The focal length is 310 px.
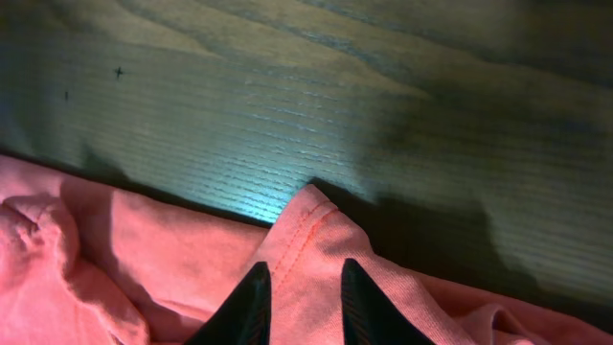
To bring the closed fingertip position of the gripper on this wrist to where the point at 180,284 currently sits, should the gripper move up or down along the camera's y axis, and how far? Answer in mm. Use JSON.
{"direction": "down", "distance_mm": 24}

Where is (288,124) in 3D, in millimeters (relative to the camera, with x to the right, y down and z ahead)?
(-7, -23, 152)

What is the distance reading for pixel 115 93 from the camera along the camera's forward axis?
0.170 m

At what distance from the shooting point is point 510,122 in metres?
0.131

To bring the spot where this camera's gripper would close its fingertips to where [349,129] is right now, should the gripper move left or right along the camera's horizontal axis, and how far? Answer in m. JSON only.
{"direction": "right", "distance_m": 0.021}

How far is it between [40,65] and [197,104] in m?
0.103

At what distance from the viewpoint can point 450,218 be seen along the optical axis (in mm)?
141

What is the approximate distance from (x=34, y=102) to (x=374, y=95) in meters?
0.196

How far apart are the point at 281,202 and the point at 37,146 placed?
15.5 centimetres

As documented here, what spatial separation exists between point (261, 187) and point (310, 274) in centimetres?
5.0

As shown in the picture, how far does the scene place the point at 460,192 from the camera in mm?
139

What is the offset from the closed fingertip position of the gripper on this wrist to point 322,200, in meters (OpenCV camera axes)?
(0.009, -0.021, 0.051)

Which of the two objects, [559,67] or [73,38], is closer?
[559,67]

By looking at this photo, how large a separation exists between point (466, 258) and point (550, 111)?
72mm

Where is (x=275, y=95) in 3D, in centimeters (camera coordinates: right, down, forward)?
(-1.4, -3.7, 15.1)

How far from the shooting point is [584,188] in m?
0.128

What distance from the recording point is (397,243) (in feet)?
0.485

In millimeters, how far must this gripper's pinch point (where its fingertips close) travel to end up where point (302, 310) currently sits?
52

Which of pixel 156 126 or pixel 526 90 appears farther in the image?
pixel 156 126

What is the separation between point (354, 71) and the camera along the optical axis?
142mm

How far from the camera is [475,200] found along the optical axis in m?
0.138

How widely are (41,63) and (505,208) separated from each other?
0.841ft

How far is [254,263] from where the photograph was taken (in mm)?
150

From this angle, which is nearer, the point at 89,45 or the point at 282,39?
the point at 282,39

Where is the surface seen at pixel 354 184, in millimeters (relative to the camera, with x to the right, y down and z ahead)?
(24, 6, 149)
